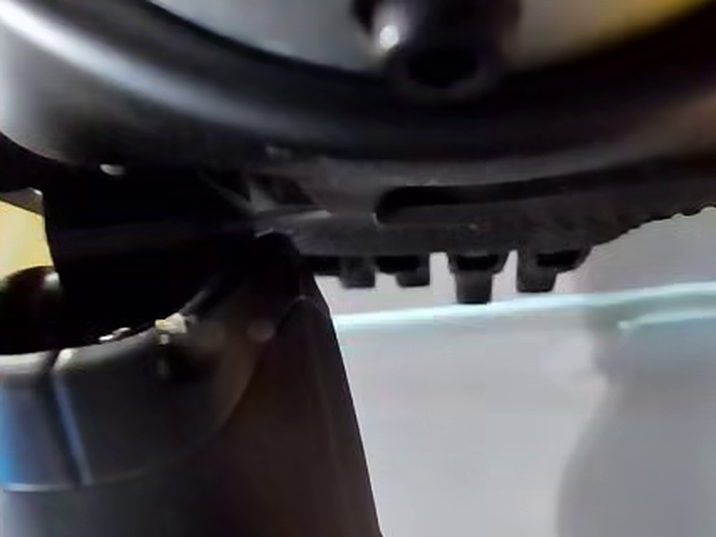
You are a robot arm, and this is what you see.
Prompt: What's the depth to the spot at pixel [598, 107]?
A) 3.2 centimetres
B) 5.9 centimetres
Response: B

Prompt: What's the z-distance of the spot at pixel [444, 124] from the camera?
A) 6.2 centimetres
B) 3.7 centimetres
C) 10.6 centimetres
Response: A

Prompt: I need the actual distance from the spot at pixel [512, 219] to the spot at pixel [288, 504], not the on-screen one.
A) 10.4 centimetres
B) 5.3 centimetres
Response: B

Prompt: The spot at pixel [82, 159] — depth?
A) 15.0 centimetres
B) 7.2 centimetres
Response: B

